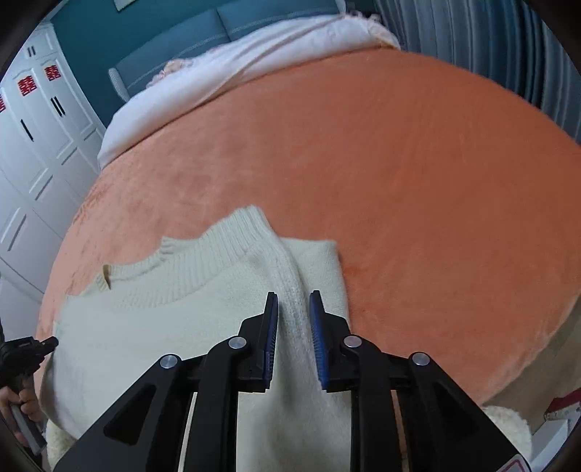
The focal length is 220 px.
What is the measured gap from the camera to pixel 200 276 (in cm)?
19.2

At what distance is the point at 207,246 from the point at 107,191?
2.140ft

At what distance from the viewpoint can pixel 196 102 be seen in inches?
30.03

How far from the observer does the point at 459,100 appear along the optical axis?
320 millimetres

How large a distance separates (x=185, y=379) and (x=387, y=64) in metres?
0.935

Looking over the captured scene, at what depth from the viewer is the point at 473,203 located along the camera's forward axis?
0.591 feet

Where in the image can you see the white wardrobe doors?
[36,163]

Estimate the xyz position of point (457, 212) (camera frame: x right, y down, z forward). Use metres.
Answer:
(0.166, -0.033, 0.181)

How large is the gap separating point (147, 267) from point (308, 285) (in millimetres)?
194

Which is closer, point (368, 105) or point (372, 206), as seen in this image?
point (372, 206)

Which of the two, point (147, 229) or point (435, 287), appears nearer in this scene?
point (435, 287)

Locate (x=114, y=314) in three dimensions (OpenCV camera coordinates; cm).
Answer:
(-21.5, 8.5, 19.9)

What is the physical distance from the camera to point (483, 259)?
147 mm

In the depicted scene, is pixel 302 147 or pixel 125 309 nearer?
pixel 125 309

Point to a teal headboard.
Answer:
(174, 50)

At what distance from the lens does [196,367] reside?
7.0 cm

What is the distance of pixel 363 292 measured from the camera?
166 millimetres

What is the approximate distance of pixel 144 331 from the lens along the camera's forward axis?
6.88 inches

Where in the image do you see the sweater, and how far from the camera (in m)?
(163,326), 0.172 m
